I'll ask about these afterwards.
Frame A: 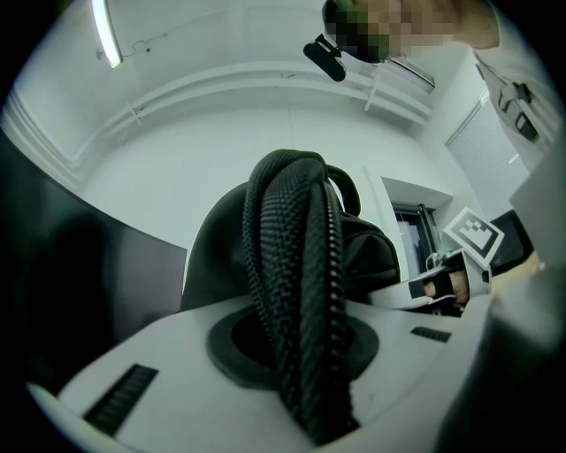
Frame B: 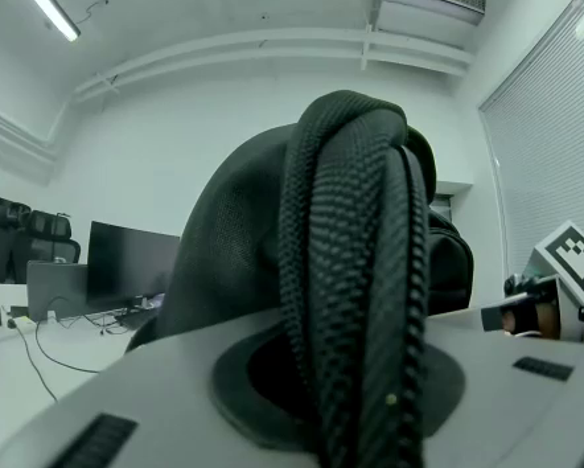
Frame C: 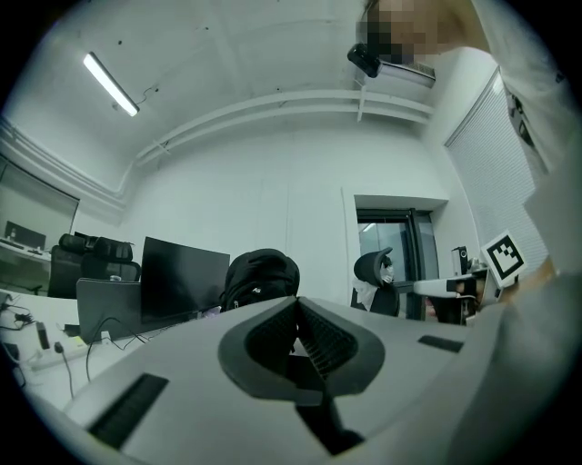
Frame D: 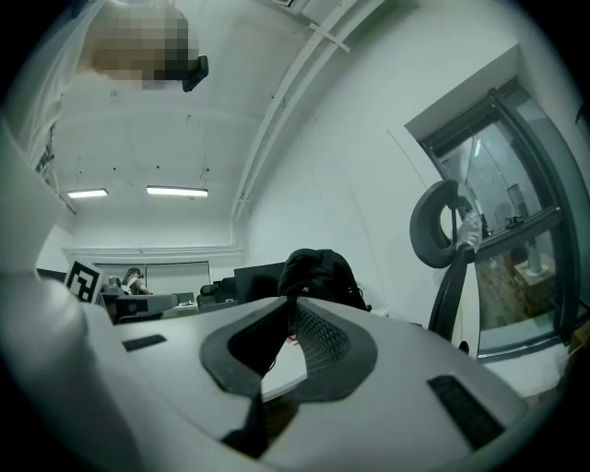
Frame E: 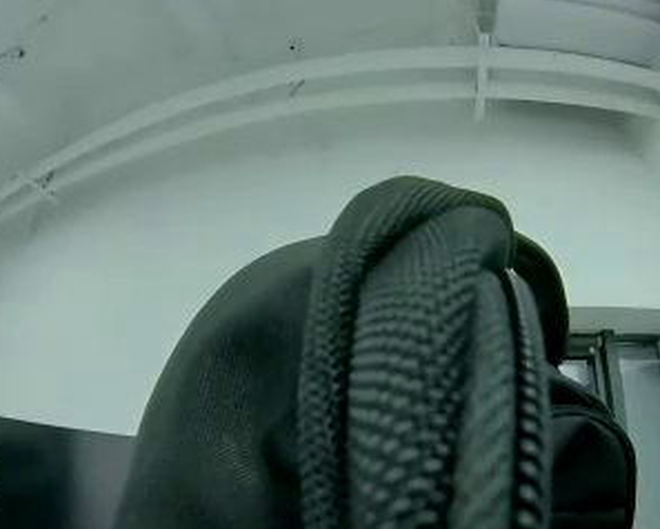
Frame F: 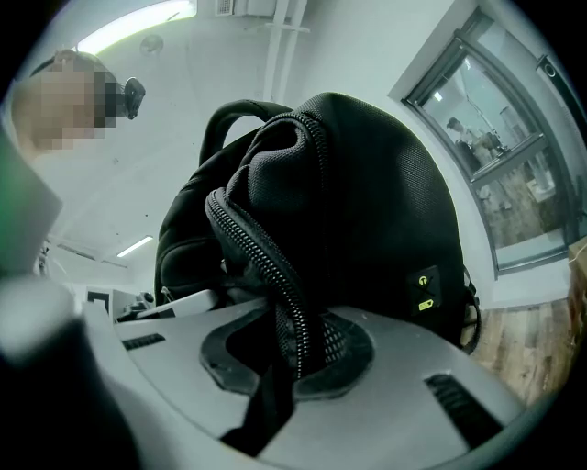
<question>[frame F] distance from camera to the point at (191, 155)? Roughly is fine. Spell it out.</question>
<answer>sixty-seven inches</answer>
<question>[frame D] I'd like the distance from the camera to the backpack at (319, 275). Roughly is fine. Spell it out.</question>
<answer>twenty inches</answer>
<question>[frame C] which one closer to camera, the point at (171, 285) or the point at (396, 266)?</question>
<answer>the point at (171, 285)</answer>
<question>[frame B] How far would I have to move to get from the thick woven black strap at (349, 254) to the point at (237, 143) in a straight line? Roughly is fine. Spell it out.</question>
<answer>sixty-eight inches</answer>
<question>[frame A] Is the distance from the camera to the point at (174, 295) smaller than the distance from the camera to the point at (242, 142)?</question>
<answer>yes</answer>
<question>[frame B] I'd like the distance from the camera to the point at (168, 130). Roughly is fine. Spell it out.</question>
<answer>sixty-six inches</answer>
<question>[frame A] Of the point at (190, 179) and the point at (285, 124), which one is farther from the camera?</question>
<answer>the point at (285, 124)</answer>
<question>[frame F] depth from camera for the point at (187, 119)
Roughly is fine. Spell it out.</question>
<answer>fifty-five inches</answer>
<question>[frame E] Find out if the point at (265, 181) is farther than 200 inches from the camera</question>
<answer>no</answer>
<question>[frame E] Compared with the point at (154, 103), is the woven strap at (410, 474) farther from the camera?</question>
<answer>no</answer>
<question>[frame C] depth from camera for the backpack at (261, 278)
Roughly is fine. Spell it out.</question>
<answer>nineteen inches</answer>
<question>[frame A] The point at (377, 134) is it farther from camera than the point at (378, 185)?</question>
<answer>yes</answer>
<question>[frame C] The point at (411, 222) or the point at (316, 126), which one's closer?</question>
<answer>the point at (411, 222)</answer>
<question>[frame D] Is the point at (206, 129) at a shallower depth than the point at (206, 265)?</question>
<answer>yes</answer>
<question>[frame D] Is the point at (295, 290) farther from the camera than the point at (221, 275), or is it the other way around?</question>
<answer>the point at (221, 275)</answer>
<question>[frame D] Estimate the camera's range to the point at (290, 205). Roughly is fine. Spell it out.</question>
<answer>sixty-nine inches</answer>
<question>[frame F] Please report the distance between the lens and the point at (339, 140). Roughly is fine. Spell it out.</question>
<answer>four inches</answer>
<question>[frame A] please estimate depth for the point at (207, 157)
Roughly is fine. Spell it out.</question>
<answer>thirty-three inches</answer>
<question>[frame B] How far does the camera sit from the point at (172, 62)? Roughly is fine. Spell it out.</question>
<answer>fifty-six inches</answer>
